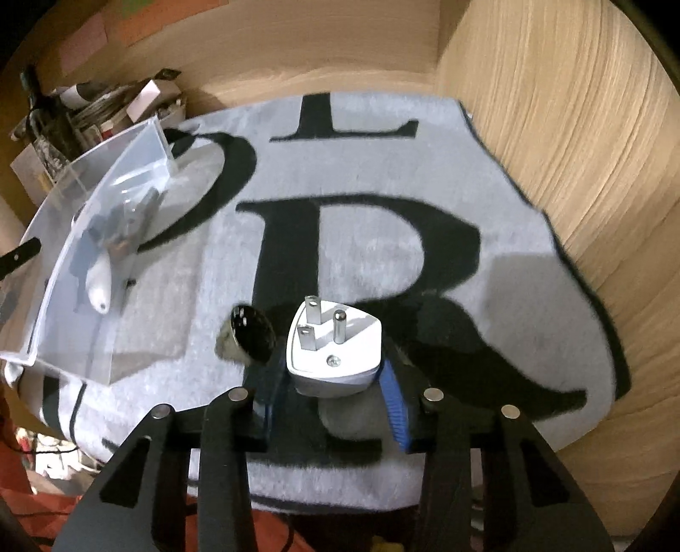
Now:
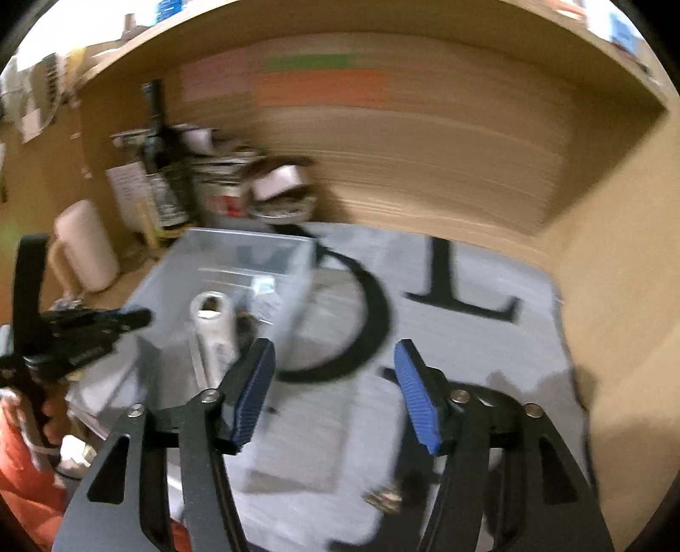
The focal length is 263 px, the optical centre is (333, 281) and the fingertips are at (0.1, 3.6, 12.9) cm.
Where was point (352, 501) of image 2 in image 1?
[200, 357]
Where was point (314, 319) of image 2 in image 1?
[176, 189]
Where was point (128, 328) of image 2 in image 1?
[19, 257]
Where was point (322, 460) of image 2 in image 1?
[174, 318]
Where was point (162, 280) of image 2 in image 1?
[47, 213]
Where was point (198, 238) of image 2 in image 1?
[75, 169]
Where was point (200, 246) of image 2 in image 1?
[77, 176]
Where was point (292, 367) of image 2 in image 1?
[152, 236]
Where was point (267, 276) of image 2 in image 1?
[135, 174]
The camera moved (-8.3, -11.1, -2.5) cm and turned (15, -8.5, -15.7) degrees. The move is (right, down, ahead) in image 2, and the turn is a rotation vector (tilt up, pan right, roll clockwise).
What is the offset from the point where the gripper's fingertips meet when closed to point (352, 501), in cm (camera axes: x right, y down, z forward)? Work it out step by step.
Match in image 1: (200, 357)
Lens distortion: too large to triangulate
Estimated depth ≈ 15.4 cm
Right of the camera ≈ 1.5 cm
Down from the camera ≈ 17.5 cm
From the fingertips = (right, down, depth) − fingertips = (1.5, 17.5, 15.4) − (0.1, 3.6, 12.9) = (1.4, 13.9, 2.5) cm
Would closing now pinch that exact spot? no
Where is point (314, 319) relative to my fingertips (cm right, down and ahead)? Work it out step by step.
Match in image 1: (176, 189)
Lens distortion: too large to triangulate
Estimated depth ≈ 29.5 cm
Right of the camera = (x − centre x) × depth / focal length = (314 − 333) × 29.5 / 263 = -2.1 cm
Down from the camera = (y − centre y) × depth / focal length = (319 − 281) × 29.5 / 263 = 4.3 cm
From the fingertips = (right, down, depth) − fingertips = (-2.1, 4.3, 29.5) − (0.1, 3.6, 12.9) = (-2.2, 0.7, 16.6) cm
Would closing now pinch that exact spot? no
